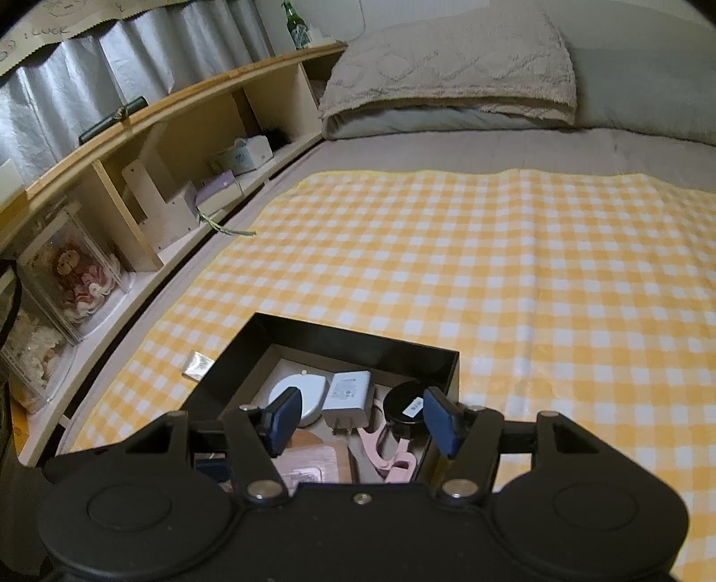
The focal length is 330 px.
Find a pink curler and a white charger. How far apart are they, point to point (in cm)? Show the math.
Pink curler: at (374, 451), depth ≈ 23.6 cm
White charger: at (349, 395), depth ≈ 26.2 cm
Offset across the image ≈ 4.2 cm
Depth offset = 26.2 − 23.6 = 2.6 cm
Straight-line distance = √(offset across the image² + depth offset²) = √(4.2² + 2.6²) = 4.9 cm
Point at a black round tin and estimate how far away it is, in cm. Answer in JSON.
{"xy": [403, 408], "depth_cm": 24.6}
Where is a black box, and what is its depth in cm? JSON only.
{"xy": [349, 339], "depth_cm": 27.4}
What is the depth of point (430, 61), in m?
0.66
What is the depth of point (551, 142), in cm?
60.1
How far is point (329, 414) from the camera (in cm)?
25.7
